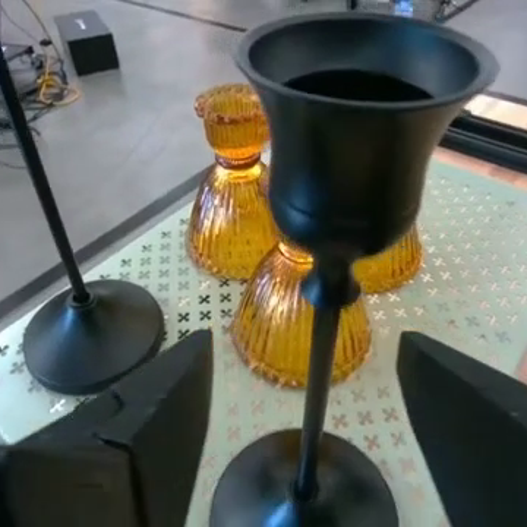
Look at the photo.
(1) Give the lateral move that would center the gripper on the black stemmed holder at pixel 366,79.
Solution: right by 0.008 meters
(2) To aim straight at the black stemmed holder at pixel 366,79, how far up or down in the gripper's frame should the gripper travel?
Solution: up by 0.058 meters
